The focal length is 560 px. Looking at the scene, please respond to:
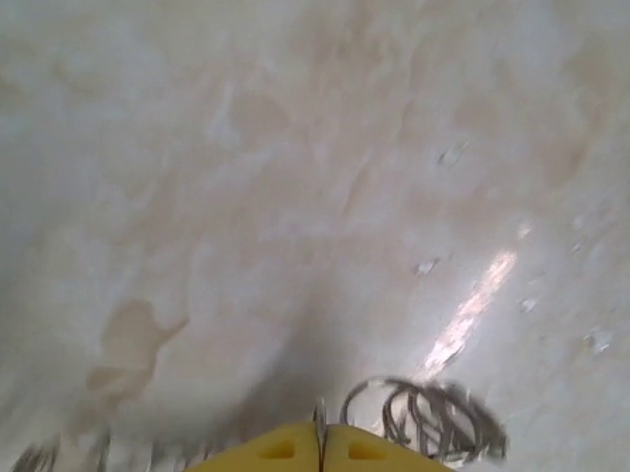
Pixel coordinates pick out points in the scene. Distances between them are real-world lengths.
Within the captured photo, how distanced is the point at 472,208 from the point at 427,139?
0.124 ft

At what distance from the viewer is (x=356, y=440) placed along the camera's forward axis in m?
0.08

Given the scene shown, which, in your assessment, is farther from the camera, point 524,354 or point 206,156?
point 524,354

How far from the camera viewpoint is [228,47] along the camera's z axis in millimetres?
233

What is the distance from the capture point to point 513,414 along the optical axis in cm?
25.5

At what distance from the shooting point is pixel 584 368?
0.867 ft

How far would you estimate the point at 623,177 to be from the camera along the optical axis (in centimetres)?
27.3

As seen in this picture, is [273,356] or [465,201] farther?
[465,201]

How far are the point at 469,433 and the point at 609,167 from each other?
14.6cm

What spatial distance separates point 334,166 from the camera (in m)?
0.24

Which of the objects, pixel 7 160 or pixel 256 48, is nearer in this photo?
pixel 7 160

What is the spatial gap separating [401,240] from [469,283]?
38 mm

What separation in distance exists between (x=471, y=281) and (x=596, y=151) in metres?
0.09

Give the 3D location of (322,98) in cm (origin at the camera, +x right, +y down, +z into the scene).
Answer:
(0.3, -5.9, 24.1)

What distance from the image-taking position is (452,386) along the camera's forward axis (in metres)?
0.25

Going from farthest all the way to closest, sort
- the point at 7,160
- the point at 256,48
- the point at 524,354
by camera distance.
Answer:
the point at 524,354 > the point at 256,48 > the point at 7,160

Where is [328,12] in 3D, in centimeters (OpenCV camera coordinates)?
(0.6, -9.7, 24.3)

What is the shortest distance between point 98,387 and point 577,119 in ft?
0.81

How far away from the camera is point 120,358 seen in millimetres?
218

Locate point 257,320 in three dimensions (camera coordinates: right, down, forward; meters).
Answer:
(-0.024, 0.035, 0.231)

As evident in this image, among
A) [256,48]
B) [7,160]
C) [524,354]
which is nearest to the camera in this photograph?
[7,160]

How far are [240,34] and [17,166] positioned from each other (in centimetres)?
10.3

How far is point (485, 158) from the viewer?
257mm
